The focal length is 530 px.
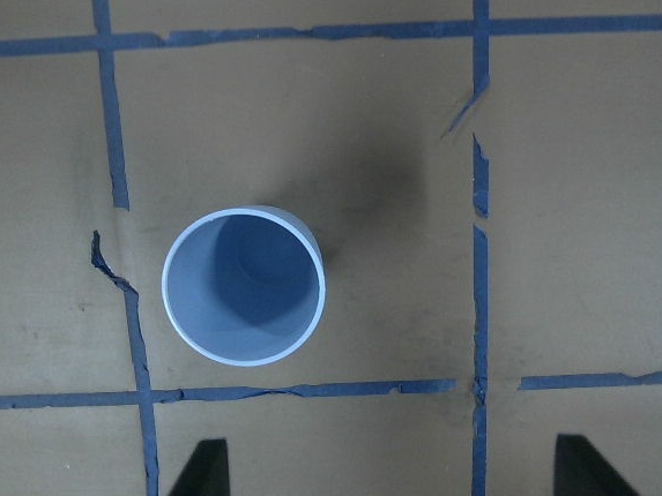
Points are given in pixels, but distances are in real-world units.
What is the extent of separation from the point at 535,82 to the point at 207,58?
207 millimetres

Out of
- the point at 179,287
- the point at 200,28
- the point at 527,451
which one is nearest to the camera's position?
the point at 179,287

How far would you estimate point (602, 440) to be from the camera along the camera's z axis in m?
0.37

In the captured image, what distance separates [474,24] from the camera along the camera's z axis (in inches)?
12.93

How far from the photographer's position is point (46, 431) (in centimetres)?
38.6

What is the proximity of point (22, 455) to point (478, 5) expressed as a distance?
1.435 ft

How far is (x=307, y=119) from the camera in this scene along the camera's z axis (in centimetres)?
34.2

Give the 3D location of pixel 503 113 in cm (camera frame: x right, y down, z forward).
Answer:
(11.0, -8.6, 33.7)

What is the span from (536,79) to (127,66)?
0.26m

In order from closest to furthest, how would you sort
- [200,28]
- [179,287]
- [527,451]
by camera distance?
[179,287], [200,28], [527,451]

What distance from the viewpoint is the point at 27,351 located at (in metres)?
0.38

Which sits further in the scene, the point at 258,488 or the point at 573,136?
the point at 258,488

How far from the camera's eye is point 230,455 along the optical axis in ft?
1.26

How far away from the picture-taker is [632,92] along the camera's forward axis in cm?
33.2

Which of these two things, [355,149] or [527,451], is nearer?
[355,149]

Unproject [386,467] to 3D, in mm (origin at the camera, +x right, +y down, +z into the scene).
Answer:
(40, 159, 382)

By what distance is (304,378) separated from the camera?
373mm

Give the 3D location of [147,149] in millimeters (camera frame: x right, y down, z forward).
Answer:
(-118, -64, 349)

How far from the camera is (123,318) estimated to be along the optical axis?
37.0 cm

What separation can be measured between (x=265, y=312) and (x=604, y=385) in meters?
0.24

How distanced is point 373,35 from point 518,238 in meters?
0.16

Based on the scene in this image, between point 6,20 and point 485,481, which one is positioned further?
point 485,481

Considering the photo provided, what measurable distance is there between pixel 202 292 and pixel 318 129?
127mm
